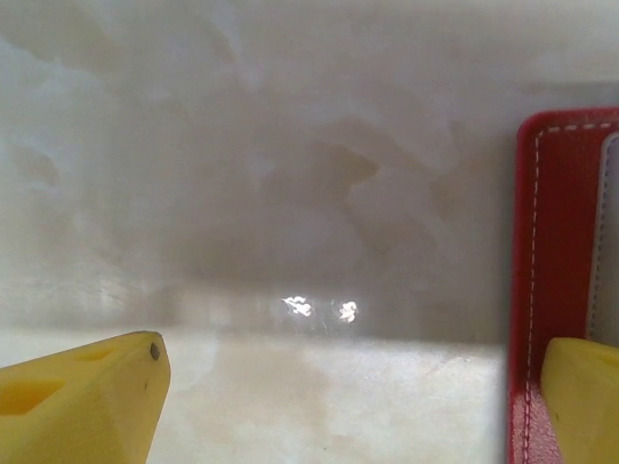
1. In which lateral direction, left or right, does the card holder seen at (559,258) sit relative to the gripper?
right
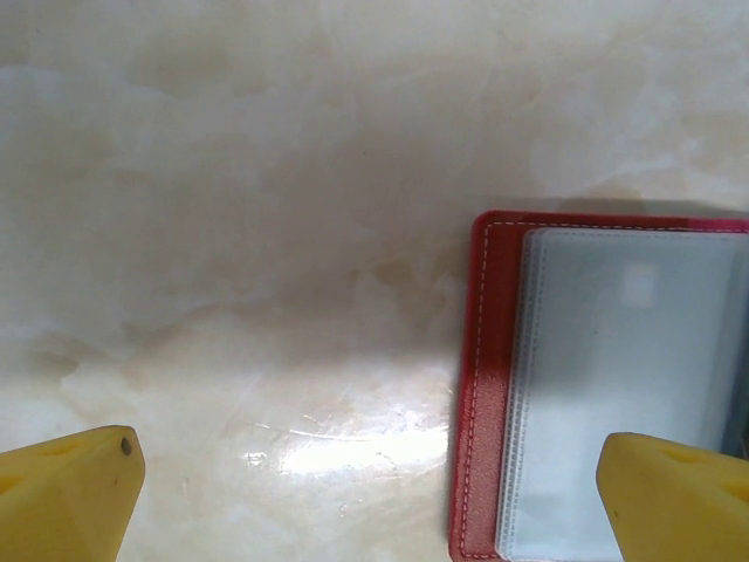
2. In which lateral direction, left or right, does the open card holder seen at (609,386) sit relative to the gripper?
right
